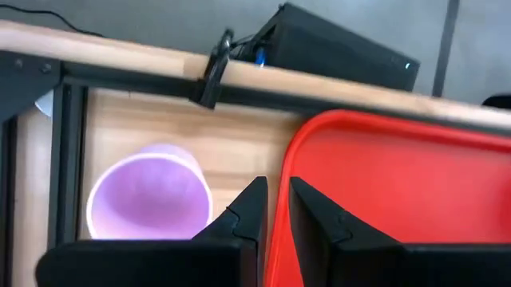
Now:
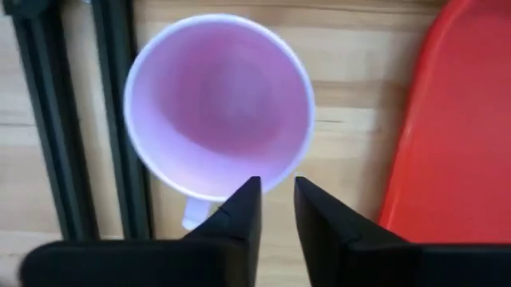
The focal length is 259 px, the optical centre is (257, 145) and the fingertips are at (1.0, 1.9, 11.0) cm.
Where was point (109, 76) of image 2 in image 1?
[58, 170]
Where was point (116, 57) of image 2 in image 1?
[67, 159]
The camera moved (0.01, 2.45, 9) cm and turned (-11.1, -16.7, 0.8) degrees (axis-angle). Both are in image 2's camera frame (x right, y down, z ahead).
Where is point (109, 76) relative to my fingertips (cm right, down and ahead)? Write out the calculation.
In image 1: (58, 170)
Lens distortion: small
Without the rotation = (58, 170) rotated by (11.1, 16.7, -0.8) degrees = (159, 121)
Parallax in x = 159 − 109 = 50 px
Pixels from centre = 159 − 257 = -98 px
Depth = (focal length × move right − pixels from centre × move ahead) / parallax = (259 × 0.01 − (-98) × 9) / 50 = (2.59 − (-882)) / 50 = 884.59 / 50 = 17.7 cm
Right of the camera = (x − centre x) × depth / focal length = (109 − 257) × 17.7 / 259 = -10.1 cm
Down from the camera = (y − centre y) × depth / focal length = (76 − 145) × 17.7 / 259 = -4.7 cm
From the fingertips = (right, down, depth) − fingertips = (-10.1, -4.7, 17.7) − (1.0, 1.9, 11.0) = (-11.1, -6.6, 6.7) cm
Between the fingers? no
